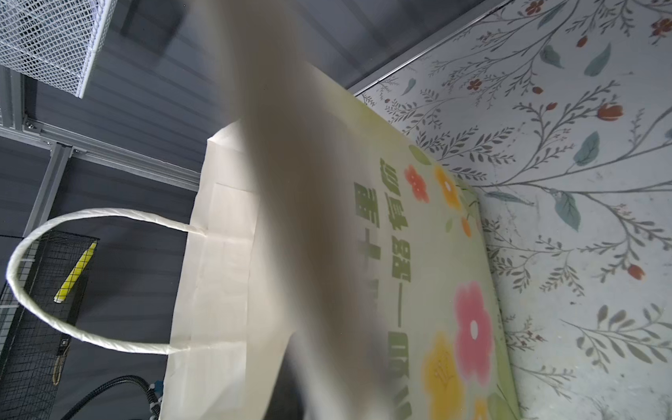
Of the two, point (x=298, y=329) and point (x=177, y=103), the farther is point (x=177, y=103).
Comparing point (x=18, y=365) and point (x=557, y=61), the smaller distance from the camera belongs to point (x=557, y=61).
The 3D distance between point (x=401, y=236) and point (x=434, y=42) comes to 36.3 cm.
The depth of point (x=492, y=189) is 31.4 cm.
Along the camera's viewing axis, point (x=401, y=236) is 15.3 cm out.
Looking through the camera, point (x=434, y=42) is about 39.8 cm away.
